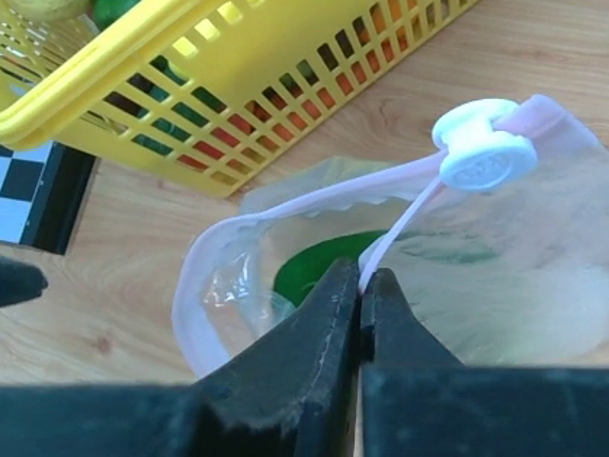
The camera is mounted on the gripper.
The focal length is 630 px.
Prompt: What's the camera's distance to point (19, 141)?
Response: That's 31.6 cm.

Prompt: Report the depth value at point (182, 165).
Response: Its depth is about 44.4 cm.

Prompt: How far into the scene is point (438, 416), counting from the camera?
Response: Around 3.2 cm.

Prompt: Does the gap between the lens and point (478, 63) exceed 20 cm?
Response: Yes.

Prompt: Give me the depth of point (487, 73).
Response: 49.2 cm from the camera.

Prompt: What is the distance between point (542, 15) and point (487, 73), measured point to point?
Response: About 6.9 cm, straight-line.

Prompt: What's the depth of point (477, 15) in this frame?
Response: Close to 50.8 cm.

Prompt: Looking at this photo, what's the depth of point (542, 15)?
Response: 48.9 cm or so.

